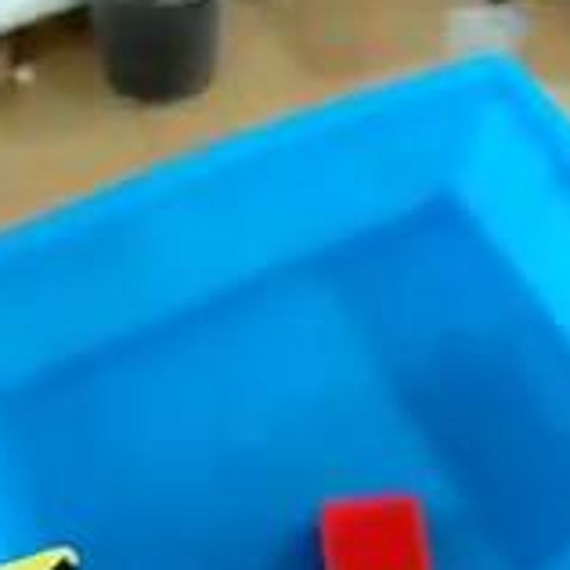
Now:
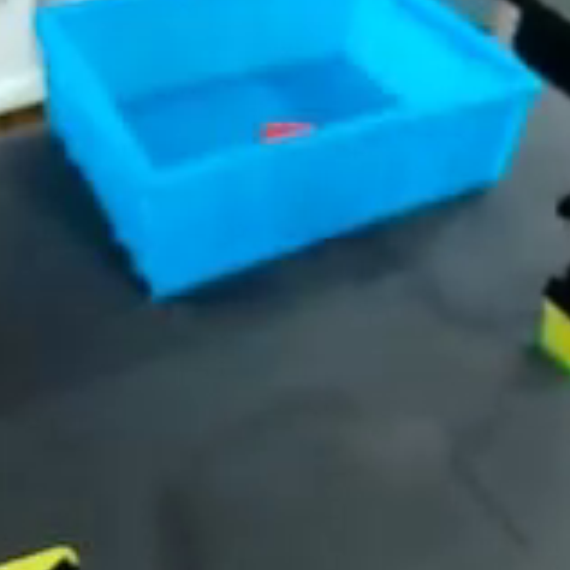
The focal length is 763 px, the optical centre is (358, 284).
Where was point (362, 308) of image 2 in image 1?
out of view
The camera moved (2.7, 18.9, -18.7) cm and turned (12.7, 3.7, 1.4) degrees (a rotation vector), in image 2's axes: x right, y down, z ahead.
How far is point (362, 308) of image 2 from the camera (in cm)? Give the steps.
In image 1: out of view, so can't triangulate
Depth by eye ≈ 35.2 cm
